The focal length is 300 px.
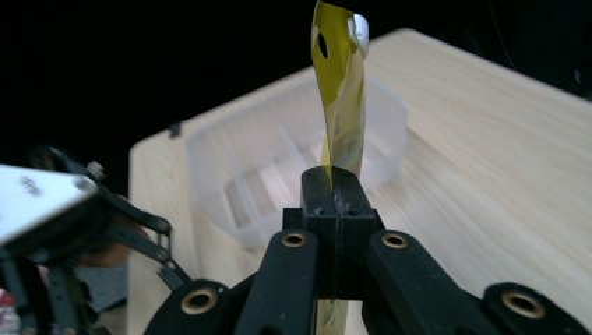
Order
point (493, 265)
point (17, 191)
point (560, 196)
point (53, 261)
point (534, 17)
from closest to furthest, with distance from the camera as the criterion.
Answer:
point (17, 191), point (53, 261), point (493, 265), point (560, 196), point (534, 17)

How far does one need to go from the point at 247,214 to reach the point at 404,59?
40.3 centimetres

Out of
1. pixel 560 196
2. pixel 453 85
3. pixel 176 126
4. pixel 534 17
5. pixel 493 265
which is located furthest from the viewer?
pixel 534 17

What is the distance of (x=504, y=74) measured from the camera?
455 mm

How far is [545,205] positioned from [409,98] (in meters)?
0.23

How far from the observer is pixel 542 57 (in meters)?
1.18

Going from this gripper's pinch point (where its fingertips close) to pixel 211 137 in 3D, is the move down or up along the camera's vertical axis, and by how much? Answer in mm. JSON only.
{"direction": "up", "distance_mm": 44}

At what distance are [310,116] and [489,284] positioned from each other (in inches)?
11.00

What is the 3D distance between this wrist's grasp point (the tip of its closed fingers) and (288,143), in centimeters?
32.6

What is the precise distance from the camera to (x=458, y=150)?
1.227 ft

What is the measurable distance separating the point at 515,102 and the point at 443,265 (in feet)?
0.89

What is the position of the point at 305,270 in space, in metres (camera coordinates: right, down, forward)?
(0.002, 0.021, 0.061)

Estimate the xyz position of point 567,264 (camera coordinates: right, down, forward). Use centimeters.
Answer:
(23.2, 8.3, 25.7)

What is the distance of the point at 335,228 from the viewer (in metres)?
0.08

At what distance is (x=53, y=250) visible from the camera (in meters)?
0.20

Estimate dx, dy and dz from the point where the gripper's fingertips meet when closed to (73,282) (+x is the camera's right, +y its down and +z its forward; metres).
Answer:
(-0.164, 0.074, 0.097)

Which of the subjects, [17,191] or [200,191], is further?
[200,191]

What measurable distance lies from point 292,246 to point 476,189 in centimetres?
32.8

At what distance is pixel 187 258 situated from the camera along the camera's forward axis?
357 mm

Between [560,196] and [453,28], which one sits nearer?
[560,196]

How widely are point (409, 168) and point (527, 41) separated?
124.2 cm

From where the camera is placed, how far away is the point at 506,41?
1.26 metres

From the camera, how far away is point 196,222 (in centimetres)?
39.3

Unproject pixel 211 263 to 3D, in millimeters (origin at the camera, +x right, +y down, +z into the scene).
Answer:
(-96, 109, 345)

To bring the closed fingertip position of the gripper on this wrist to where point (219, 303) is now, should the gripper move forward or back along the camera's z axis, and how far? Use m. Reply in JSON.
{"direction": "back", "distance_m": 0.058}

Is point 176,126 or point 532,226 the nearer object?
point 532,226

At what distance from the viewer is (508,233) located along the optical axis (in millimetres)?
287
